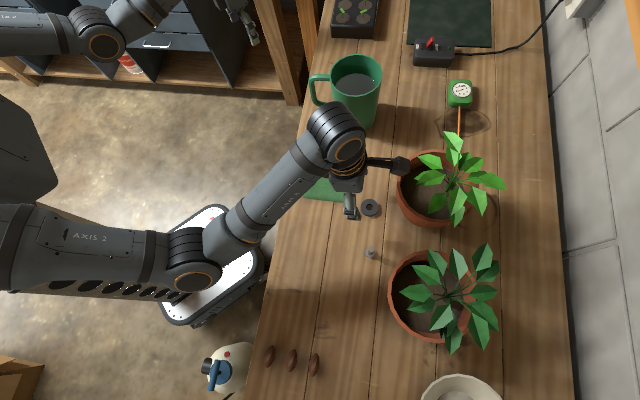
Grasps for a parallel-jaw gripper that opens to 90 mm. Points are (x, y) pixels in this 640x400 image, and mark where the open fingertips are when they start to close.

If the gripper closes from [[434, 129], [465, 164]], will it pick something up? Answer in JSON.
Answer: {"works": true}

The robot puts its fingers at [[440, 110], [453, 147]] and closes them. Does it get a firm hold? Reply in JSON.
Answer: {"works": false, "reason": "finger_hits_object"}

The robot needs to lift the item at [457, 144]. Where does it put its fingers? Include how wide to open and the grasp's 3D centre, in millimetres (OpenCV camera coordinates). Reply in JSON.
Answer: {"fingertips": [[434, 147], [463, 148]], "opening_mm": 48, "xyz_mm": [223, -90, 548]}

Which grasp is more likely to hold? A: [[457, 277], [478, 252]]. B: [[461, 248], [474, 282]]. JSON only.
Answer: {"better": "B", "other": "finger_hits_object"}

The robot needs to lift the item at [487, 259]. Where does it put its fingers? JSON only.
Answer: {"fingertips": [[450, 265], [501, 247]]}

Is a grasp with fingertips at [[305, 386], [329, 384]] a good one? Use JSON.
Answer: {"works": false, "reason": "misses"}

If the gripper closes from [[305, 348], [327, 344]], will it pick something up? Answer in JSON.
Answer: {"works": false, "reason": "misses"}

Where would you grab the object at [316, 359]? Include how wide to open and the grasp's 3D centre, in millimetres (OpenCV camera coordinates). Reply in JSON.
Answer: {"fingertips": [[304, 365], [325, 361]], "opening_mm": 42, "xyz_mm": [-10, 321, 619]}

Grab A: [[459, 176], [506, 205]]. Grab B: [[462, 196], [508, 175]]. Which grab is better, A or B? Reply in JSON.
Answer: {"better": "A", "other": "blocked"}

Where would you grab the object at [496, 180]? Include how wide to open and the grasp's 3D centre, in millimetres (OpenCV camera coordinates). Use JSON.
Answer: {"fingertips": [[467, 183], [504, 191]], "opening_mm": 60, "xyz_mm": [284, -22, 543]}

